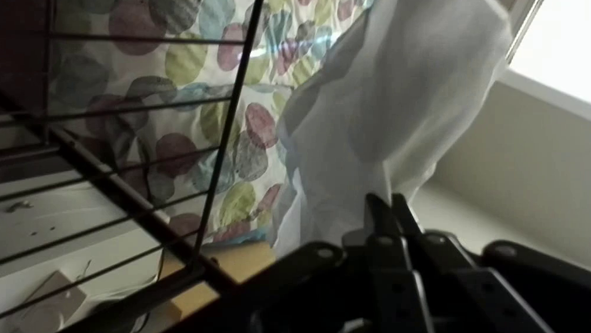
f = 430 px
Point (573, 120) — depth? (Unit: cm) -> ~235.2 centimeters
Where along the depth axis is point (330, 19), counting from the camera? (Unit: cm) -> ~158.1 centimeters
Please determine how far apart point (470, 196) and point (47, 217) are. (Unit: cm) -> ~272.9 centimeters
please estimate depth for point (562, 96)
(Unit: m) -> ~2.389 meters
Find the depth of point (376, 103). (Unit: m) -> ~0.161 meters
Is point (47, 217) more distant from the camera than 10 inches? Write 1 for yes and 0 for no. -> 1
